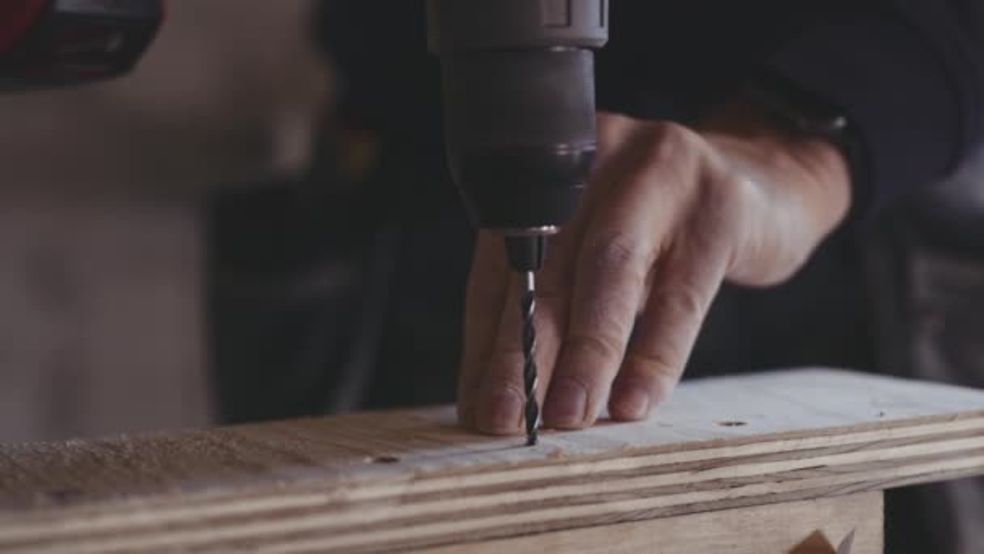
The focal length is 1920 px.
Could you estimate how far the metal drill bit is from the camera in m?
approximately 0.673 m

